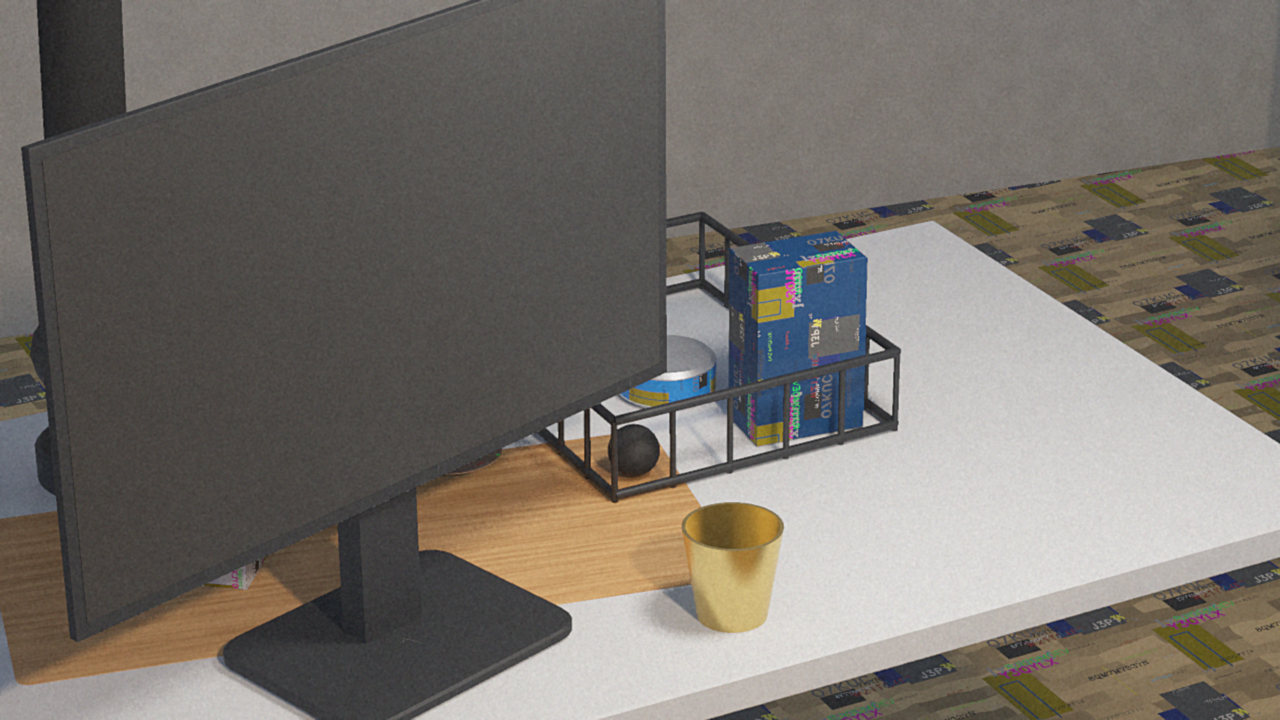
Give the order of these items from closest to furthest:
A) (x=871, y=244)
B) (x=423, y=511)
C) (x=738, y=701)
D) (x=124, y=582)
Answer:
(x=124, y=582), (x=738, y=701), (x=423, y=511), (x=871, y=244)

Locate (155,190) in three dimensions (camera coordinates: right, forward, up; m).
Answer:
(-0.308, 1.964, 0.108)

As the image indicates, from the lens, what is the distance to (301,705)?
7.165 feet

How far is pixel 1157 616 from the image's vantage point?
3993 mm

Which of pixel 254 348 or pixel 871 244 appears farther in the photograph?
pixel 871 244

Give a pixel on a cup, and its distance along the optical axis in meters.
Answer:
(732, 563), 2.246 meters

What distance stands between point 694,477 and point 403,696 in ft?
1.309

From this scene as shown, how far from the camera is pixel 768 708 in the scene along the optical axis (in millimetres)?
3797

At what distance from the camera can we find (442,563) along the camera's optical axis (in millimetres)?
2359

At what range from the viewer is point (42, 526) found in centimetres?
243.7

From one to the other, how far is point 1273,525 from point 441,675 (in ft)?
2.237

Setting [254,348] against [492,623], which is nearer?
[254,348]

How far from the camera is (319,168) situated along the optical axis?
2062 mm

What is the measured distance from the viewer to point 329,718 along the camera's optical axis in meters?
2.164

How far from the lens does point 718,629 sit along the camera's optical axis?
2284 millimetres

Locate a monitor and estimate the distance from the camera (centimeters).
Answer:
(348, 325), 212.6 centimeters

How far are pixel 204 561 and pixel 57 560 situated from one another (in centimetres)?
33.3

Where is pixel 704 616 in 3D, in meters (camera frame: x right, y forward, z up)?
(0.048, 2.286, -0.190)

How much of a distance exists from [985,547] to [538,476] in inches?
14.61
